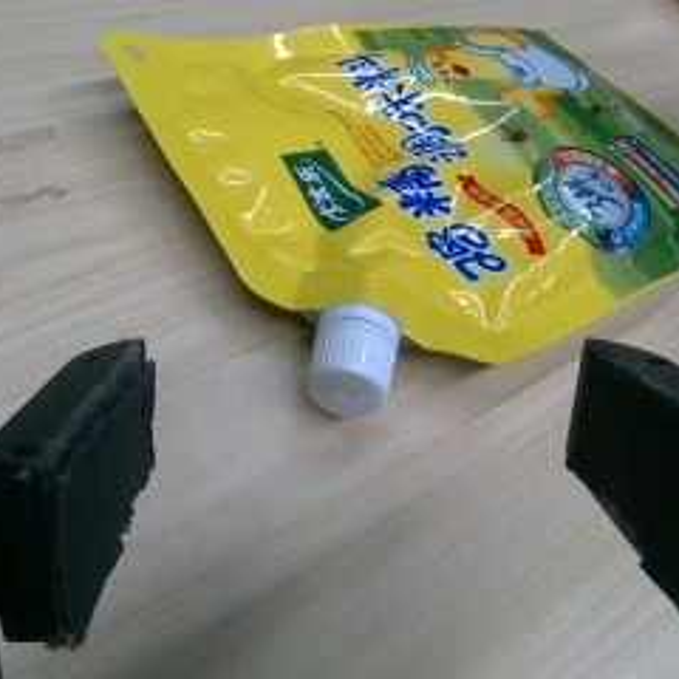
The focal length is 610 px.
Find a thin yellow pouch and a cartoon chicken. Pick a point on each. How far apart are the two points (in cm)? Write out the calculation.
Thin yellow pouch: at (448, 193), depth ≈ 19.4 cm
Cartoon chicken: at (490, 55), depth ≈ 23.3 cm
Difference in the image plane ≈ 6.7 cm
Depth difference = 23.3 - 19.4 = 3.9 cm
Total distance = √(difference in the image plane² + depth difference²) = √(6.7² + 3.9²) = 7.8 cm
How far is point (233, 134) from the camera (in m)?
0.192
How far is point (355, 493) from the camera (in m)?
0.149
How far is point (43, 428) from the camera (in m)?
0.070
